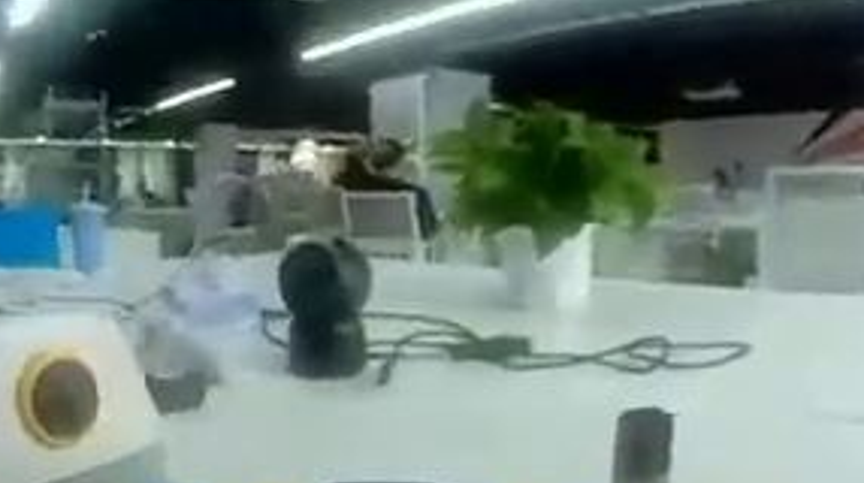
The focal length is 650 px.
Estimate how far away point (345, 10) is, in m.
4.75
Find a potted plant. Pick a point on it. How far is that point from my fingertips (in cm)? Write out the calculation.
Where the fingertips would meet: pixel (469, 456), depth ≈ 12.8 cm
Potted plant: pixel (539, 173), depth ≈ 87.8 cm
Forward = object depth − fingertip depth = 87.8 − 12.8 = 75.0 cm
Right of the fingertips ≈ 15.9 cm
Down from the fingertips ≈ -8.4 cm
Distance = √(forward² + right² + down²) = √(75.0² + 15.9² + (-8.4)²) = 77.1 cm
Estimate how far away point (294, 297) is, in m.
0.62
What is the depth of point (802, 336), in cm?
64.8
